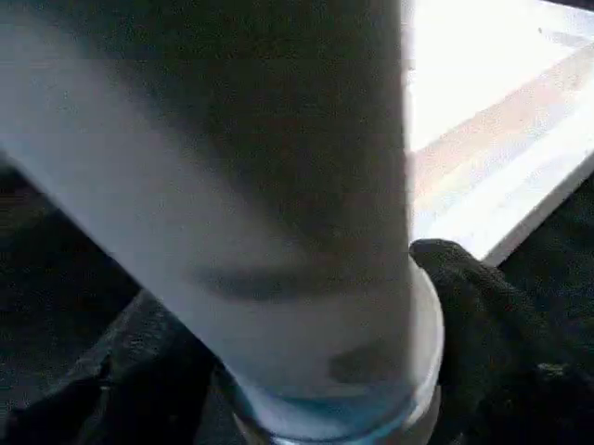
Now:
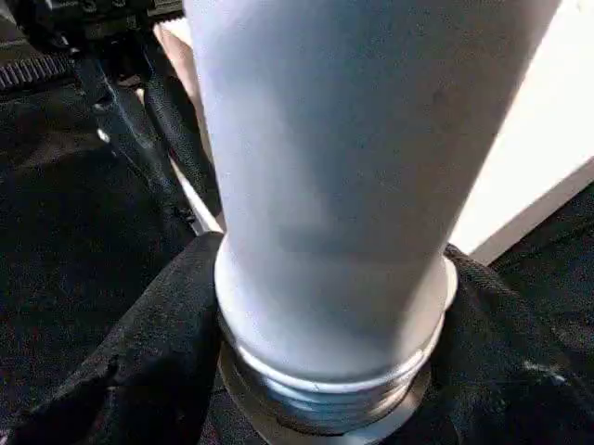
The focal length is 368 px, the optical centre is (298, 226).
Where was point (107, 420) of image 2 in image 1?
on the gripper
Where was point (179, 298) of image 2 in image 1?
on the gripper
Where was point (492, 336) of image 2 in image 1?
on the gripper
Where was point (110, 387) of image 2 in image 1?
on the gripper
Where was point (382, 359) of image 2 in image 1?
moved
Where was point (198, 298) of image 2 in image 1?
on the gripper
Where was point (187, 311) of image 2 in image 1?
on the gripper
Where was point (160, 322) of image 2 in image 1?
on the gripper
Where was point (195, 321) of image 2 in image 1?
on the gripper
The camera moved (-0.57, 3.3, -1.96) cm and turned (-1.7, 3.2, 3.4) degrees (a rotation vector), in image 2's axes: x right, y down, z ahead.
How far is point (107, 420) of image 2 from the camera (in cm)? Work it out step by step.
Match in image 1: it moves with the camera, so can't triangulate
Estimated depth ≈ 5.2 cm
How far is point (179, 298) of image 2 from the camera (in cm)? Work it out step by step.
Match in image 1: it moves with the camera, so can't triangulate
Estimated depth ≈ 7.1 cm
